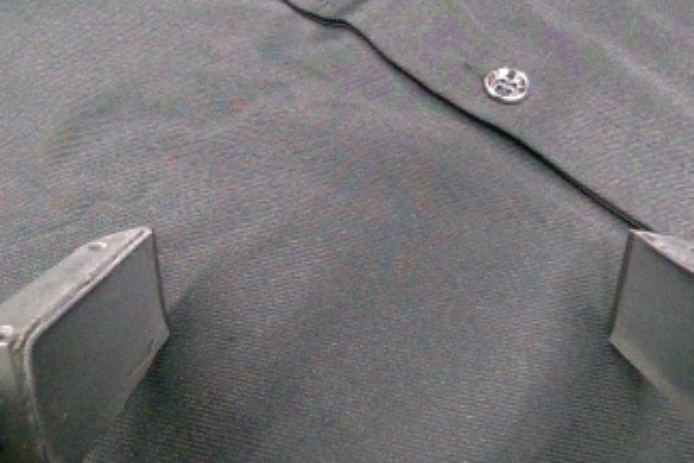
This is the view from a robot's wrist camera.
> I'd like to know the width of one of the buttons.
1.1cm
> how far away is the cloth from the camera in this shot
10.6cm
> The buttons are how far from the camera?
12.0cm
